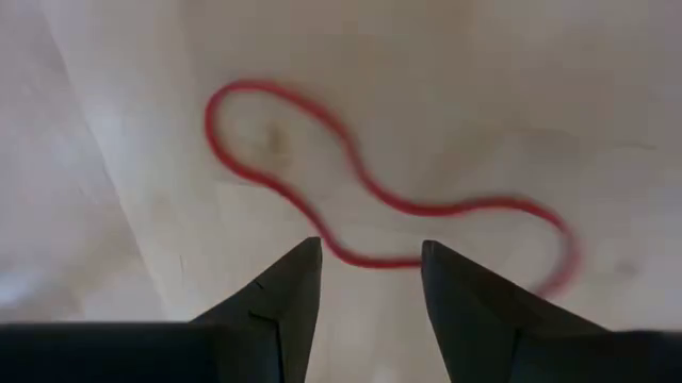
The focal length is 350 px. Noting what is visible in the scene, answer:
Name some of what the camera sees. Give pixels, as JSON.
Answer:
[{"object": "red rubber band", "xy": [373, 192]}]

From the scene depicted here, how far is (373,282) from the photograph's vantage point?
150mm

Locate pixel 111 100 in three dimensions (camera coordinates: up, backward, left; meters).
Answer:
(0.033, -0.121, 0.082)

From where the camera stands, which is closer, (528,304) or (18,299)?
(528,304)

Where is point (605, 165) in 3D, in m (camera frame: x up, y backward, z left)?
(0.008, -0.104, -0.079)

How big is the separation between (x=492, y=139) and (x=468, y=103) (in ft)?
0.05

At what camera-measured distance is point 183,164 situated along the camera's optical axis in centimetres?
13.2

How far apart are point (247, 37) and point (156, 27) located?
0.03 m

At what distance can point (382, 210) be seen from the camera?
0.13m

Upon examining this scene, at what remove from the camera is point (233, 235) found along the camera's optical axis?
0.15m

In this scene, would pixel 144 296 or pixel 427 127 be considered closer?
pixel 427 127

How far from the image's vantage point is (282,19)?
9.6 cm

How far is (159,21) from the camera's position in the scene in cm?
10.2

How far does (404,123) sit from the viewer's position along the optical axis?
0.11 m

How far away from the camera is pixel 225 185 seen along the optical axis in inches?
5.29

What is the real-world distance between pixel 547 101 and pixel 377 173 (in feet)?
0.18

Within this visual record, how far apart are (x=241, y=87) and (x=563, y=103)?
95 millimetres

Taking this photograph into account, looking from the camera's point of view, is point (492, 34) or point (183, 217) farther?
point (183, 217)
